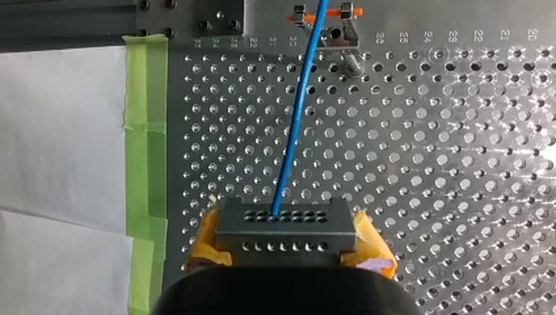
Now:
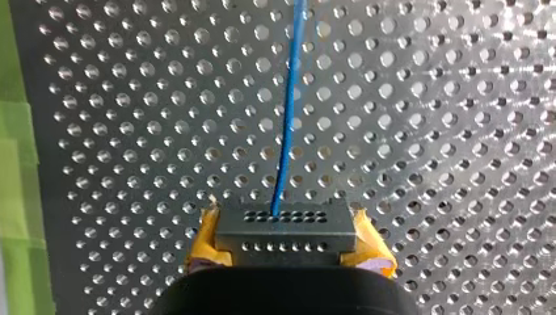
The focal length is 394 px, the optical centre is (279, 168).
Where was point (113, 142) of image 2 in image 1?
hidden
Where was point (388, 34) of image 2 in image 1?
[415, 209]
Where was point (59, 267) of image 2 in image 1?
out of view
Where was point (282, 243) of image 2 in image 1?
moved
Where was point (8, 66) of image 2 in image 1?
[159, 194]
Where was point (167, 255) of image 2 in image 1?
out of view
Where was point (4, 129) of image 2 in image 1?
[148, 234]
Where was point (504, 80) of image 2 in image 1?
[500, 252]
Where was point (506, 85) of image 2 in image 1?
[502, 256]
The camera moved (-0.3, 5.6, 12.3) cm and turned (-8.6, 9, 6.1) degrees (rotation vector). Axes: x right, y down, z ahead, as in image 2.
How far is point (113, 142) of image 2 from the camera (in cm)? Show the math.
Match in image 1: hidden, so can't triangulate
Depth by eye ≈ 28.6 cm
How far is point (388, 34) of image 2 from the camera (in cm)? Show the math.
Match in image 1: (415, 209)
Lens distortion: small
With the camera's turn undone = (415, 209) rotated by (8.6, -9, -6.1) degrees = (349, 138)
Disparity in y = 138 − 34 = 104 px
Pixels from centre = 138 − 168 = -30 px
Depth = (focal length × move down − pixels from centre × move ahead) / disparity = (394 × 5.6 − (-30) × 12.3) / 104 = (2206.4 − (-369)) / 104 = 2575.4 / 104 = 24.8 cm
